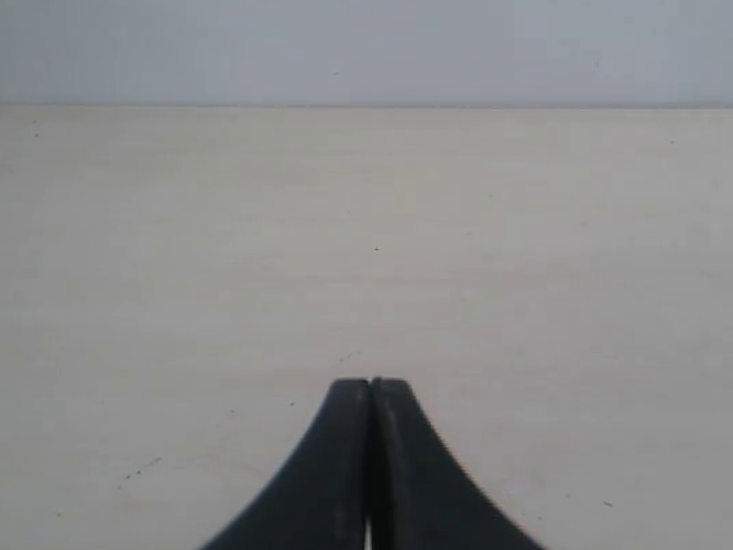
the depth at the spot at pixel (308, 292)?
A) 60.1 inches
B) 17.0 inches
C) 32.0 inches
B) 17.0 inches

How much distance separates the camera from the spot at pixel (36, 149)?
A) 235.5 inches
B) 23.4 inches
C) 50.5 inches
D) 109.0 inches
B) 23.4 inches

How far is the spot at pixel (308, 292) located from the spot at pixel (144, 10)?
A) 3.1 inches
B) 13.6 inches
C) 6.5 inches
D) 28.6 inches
B) 13.6 inches

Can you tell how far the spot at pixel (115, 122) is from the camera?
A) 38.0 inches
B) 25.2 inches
B) 25.2 inches

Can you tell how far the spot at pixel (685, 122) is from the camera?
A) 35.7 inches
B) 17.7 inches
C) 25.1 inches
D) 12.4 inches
C) 25.1 inches

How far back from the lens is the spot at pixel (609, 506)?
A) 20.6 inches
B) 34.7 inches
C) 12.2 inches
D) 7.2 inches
C) 12.2 inches

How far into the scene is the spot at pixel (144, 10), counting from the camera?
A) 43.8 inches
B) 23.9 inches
B) 23.9 inches

